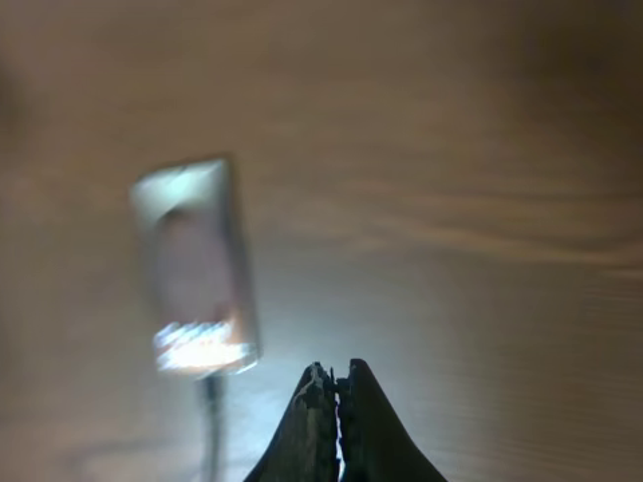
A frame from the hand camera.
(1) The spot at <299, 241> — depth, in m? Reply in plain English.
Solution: The depth is 0.337 meters.
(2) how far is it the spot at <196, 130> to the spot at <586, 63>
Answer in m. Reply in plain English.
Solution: It comes to 0.293 meters.
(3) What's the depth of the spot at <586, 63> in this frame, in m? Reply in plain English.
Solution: Roughly 0.302 meters from the viewpoint.
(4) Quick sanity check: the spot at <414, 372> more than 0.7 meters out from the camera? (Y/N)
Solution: N
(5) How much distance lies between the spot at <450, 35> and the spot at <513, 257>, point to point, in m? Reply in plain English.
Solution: Around 0.169 meters, point to point.
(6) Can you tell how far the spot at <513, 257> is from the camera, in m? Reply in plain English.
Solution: 0.314 meters.
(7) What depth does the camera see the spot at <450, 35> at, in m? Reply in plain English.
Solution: The spot at <450, 35> sits about 0.316 meters away.
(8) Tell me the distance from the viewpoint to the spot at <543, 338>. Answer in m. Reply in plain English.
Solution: Approximately 0.312 meters.
